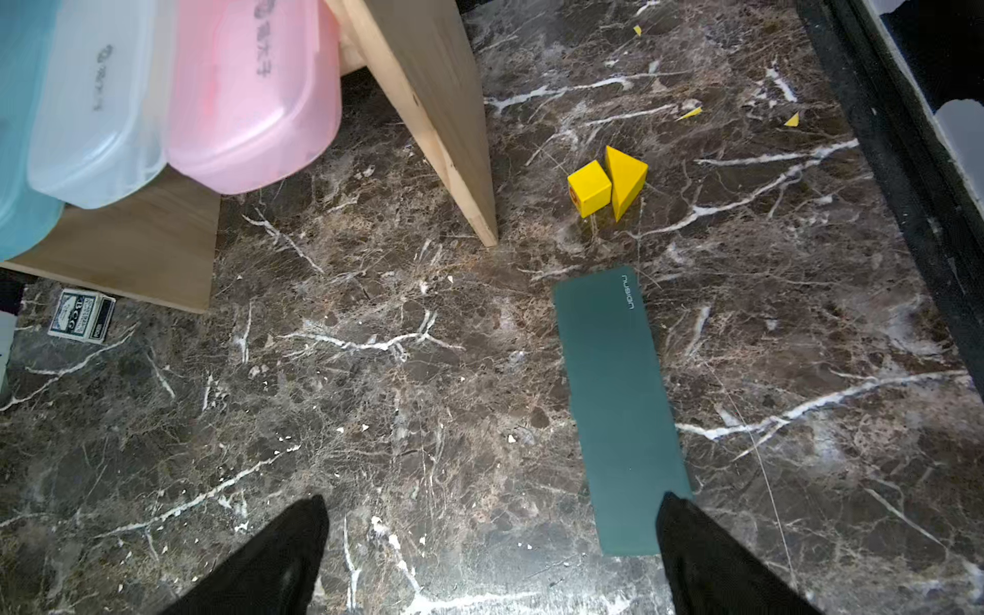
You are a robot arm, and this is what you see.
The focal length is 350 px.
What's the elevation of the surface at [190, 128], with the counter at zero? 9.1 inches
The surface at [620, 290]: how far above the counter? 1.0 inches
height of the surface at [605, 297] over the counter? 0.9 inches
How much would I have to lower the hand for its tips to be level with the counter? 8.3 inches
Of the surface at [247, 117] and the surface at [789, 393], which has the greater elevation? the surface at [247, 117]
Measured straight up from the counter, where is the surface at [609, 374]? 0.9 inches
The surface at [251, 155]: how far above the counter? 9.0 inches
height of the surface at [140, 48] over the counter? 9.1 inches
